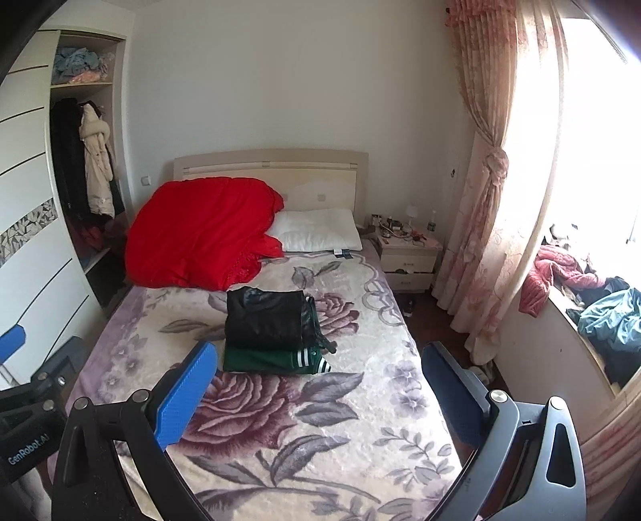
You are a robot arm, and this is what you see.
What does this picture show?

It shows a bedroom with a bed, a wardrobe, a bedside cabinet and a curtained window, with parts of a gripper at the lower edges.

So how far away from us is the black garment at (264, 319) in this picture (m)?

0.877 m.

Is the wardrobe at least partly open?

Yes, part of the wardrobe is open and clothes can be seen inside.

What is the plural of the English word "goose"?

Geese

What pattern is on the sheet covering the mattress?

It has a pattern of large flowers and leaves.

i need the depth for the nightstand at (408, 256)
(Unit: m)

1.981 m.

